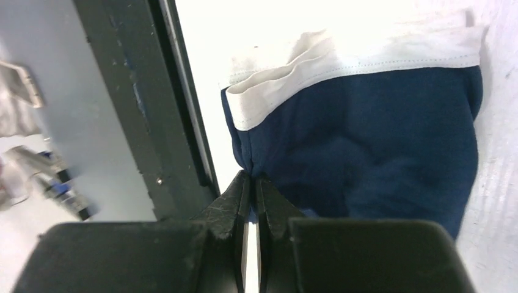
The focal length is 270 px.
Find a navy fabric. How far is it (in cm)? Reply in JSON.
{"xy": [362, 149], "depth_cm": 14.7}
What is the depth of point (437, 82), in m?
0.121
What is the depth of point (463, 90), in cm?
11.8
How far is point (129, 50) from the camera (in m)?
0.272
